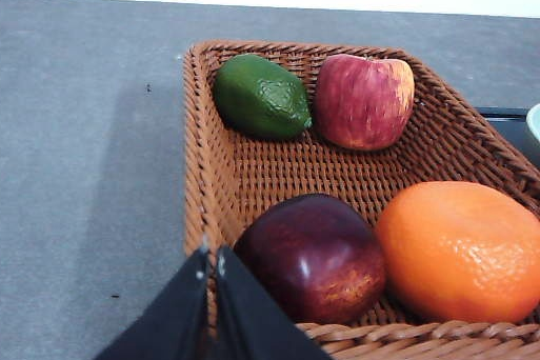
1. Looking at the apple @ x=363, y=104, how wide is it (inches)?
Roughly 2.6 inches.
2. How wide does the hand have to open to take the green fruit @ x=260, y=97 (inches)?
Roughly 2.2 inches.
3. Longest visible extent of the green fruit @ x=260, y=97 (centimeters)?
Roughly 7.9 centimeters.
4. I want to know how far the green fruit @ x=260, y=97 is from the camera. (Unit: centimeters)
Roughly 34.8 centimeters.
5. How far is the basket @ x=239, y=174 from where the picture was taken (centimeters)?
Roughly 33.5 centimeters.
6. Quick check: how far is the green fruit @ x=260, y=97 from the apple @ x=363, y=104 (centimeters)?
Roughly 7.2 centimeters.
